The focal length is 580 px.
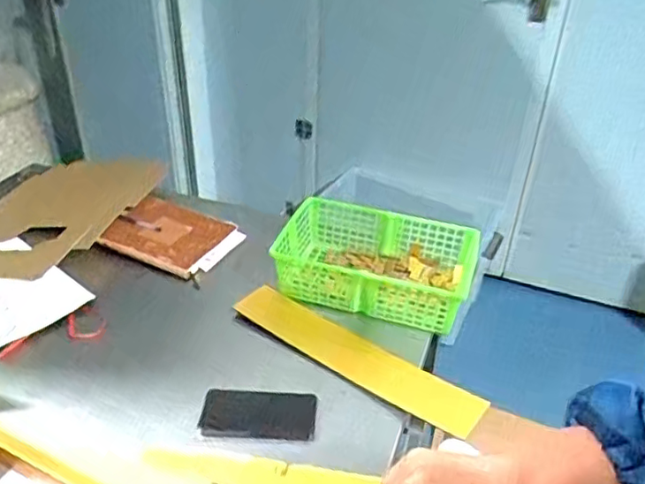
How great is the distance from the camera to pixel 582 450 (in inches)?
15.71

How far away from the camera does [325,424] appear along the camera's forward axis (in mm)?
809

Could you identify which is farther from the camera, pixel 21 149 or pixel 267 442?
pixel 21 149

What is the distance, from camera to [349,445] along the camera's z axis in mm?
791

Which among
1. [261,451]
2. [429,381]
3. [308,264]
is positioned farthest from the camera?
[308,264]

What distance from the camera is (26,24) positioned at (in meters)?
2.337

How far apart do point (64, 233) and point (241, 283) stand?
0.390 metres

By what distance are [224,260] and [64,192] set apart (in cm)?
36.9

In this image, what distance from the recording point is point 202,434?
78.3 centimetres

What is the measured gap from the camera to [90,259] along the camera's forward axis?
3.533 feet

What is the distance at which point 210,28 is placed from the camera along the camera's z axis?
6.552ft

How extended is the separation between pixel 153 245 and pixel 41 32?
1.475m

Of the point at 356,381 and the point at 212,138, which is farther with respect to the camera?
the point at 212,138

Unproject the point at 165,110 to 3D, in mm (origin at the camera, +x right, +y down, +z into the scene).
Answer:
(-600, -502, 2229)

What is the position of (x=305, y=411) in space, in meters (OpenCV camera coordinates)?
(-0.024, 0.237, 0.816)

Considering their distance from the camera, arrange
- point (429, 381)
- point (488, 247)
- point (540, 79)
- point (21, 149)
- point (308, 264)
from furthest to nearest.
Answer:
point (21, 149) → point (488, 247) → point (540, 79) → point (308, 264) → point (429, 381)

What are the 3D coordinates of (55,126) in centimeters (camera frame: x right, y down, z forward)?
(-109.0, -47.0, 237.5)

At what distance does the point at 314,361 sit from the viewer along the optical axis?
2.938 ft

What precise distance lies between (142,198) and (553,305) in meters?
1.451

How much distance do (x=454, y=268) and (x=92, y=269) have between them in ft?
2.161

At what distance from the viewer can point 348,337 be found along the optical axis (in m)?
0.914

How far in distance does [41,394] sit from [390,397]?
490mm
